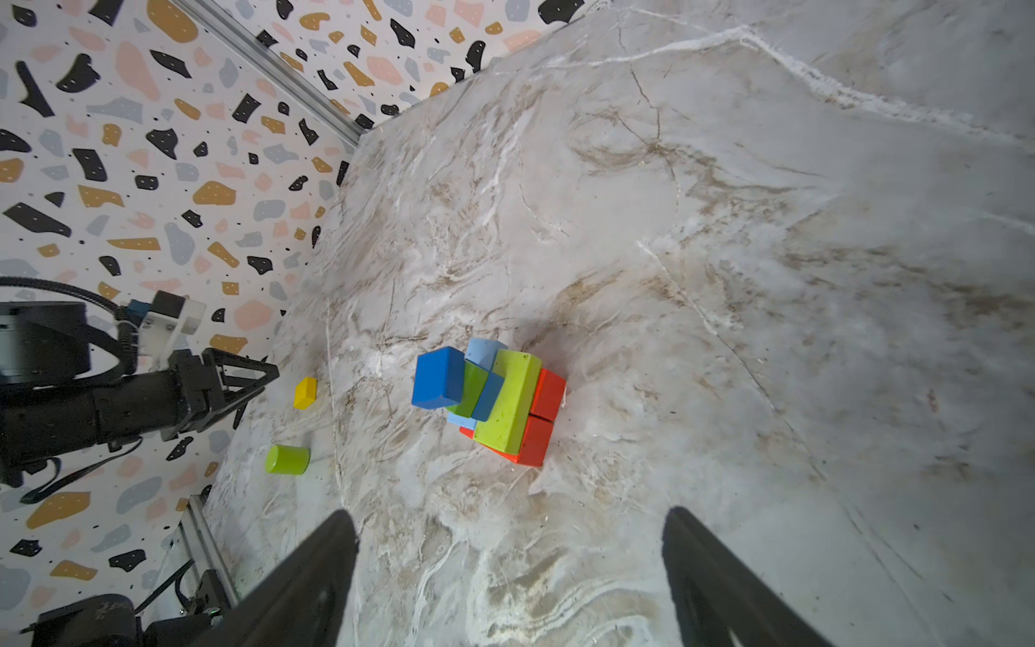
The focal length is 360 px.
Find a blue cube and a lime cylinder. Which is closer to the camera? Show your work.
Blue cube: pixel (440, 365), depth ≈ 21.6 cm
Lime cylinder: pixel (285, 459), depth ≈ 42.4 cm
Compare the depths: 21.6 < 42.4
Answer: blue cube
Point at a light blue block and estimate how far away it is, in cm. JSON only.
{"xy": [483, 349], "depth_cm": 26.4}
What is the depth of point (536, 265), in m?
0.324
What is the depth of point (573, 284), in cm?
29.1
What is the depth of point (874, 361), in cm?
16.9
